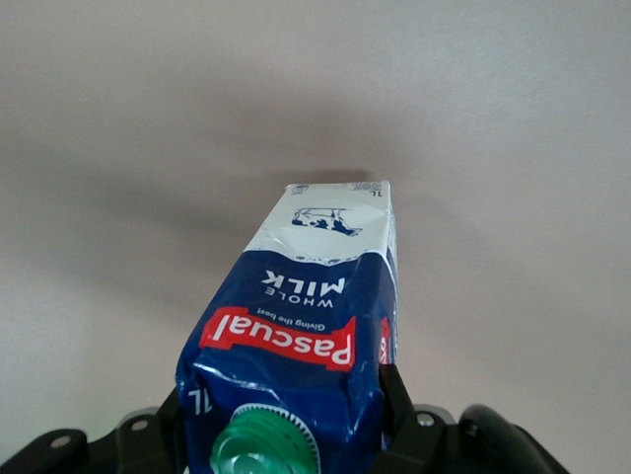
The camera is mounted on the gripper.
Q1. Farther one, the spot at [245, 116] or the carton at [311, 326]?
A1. the spot at [245, 116]

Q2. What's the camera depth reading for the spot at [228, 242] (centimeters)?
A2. 34.6 cm

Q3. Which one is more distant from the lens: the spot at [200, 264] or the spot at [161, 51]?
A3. the spot at [200, 264]

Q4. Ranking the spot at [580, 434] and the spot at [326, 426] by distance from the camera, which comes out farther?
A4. the spot at [580, 434]

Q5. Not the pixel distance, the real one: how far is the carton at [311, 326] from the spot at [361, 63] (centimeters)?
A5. 21.7 cm

